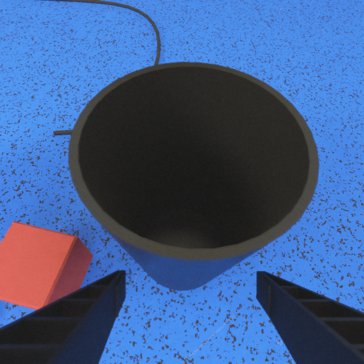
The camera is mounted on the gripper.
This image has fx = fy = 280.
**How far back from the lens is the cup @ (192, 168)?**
Approximately 0.157 metres

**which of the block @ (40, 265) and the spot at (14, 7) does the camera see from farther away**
The spot at (14, 7)

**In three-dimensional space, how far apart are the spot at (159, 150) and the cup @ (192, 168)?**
Approximately 0.025 metres

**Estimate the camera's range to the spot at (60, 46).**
Approximately 0.290 metres

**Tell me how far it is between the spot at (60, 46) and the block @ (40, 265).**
Approximately 0.247 metres

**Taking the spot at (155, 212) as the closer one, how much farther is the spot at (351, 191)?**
Approximately 0.029 metres

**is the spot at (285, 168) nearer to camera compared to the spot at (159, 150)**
Yep

